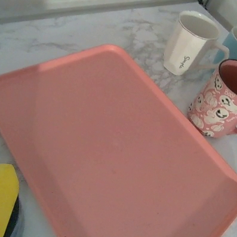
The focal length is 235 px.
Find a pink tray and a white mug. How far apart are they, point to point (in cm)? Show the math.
Pink tray: at (104, 142), depth ≈ 36.0 cm
White mug: at (190, 41), depth ≈ 41.4 cm
Offset across the image ≈ 22.5 cm
Depth offset = 41.4 - 36.0 = 5.4 cm
Straight-line distance = sqrt(offset across the image^2 + depth offset^2) = sqrt(22.5^2 + 5.4^2) = 23.1 cm
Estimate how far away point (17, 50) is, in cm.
42.5
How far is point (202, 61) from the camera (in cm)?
55.1
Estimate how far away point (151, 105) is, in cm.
42.7
